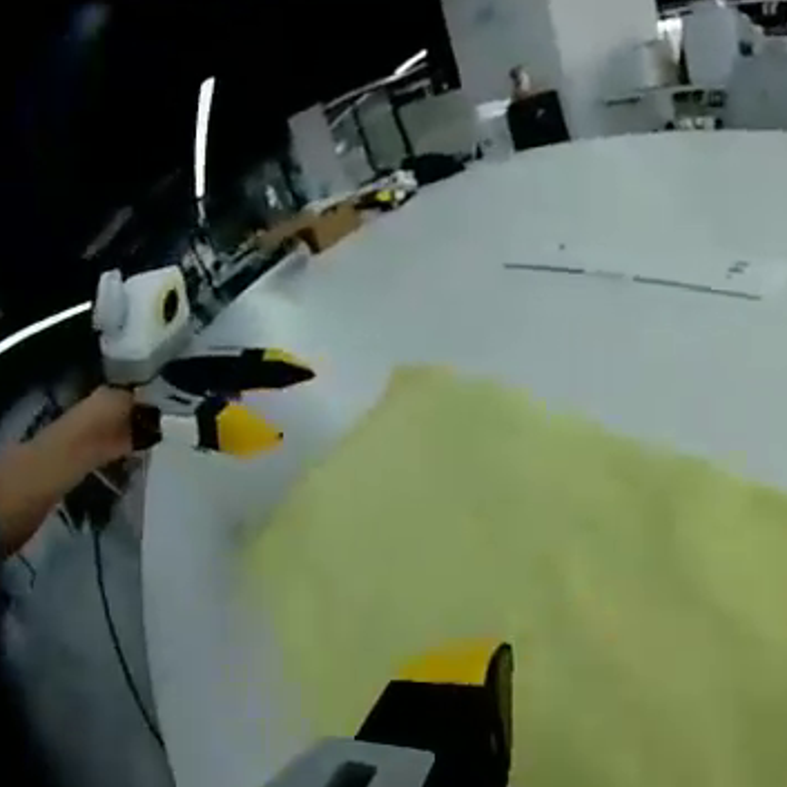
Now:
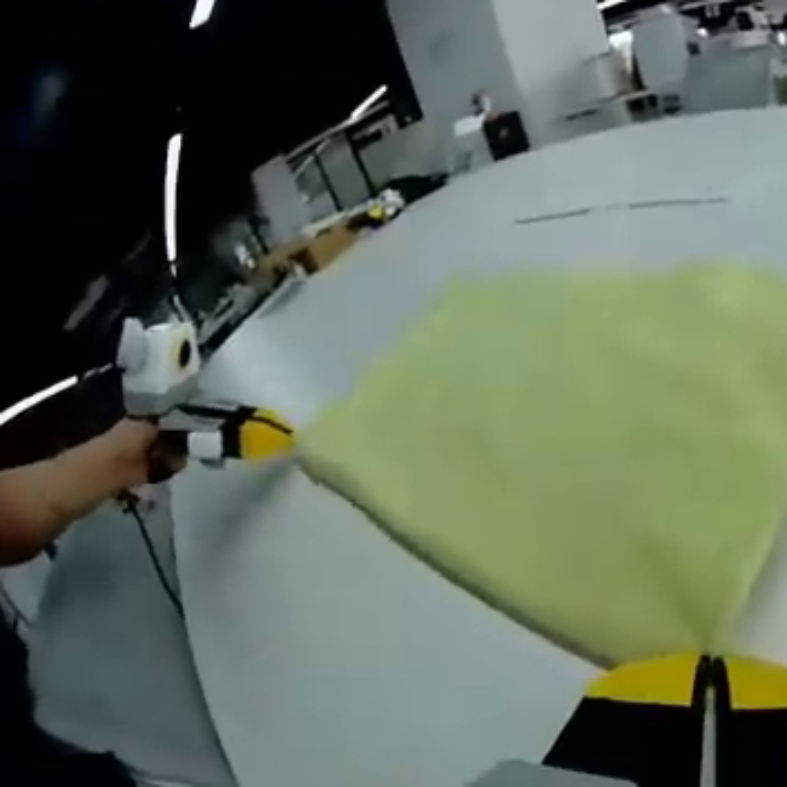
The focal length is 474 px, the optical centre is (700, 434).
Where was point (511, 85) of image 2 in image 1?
[555, 62]
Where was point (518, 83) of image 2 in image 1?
[561, 61]
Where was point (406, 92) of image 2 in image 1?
[446, 59]
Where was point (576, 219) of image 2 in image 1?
[572, 280]
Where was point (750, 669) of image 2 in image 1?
out of view
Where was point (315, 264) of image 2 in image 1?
[318, 244]
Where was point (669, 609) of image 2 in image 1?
out of view
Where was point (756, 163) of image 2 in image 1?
out of view
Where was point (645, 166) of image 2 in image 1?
[668, 203]
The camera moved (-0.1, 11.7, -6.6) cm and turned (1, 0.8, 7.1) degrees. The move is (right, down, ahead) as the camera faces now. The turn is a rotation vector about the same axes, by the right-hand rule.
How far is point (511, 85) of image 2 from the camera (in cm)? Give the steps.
In image 1: (555, 62)
Lens distortion: too large to triangulate
Depth by eye ≈ 203.6 cm
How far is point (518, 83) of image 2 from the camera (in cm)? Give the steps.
In image 1: (561, 61)
Lens distortion: too large to triangulate
Depth by eye ≈ 201.8 cm
